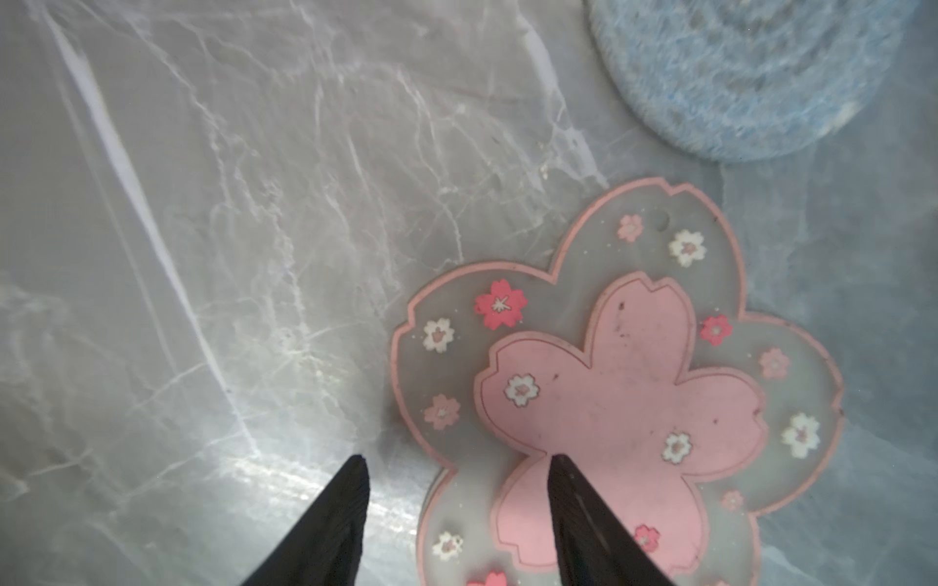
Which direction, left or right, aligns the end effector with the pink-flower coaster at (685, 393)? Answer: right
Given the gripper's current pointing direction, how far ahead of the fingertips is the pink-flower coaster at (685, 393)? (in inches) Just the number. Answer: 1.0
